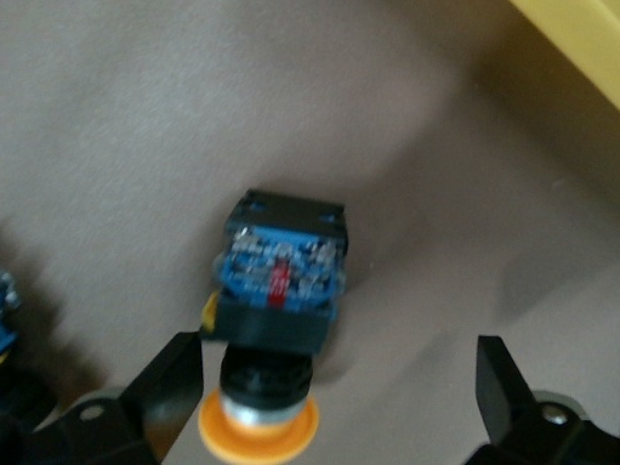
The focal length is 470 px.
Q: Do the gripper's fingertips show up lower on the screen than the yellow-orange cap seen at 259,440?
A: No.
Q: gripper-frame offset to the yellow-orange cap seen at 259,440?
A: Left 2.6 centimetres, down 2.0 centimetres, back 2.1 centimetres.
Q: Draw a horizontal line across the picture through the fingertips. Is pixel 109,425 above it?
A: No.
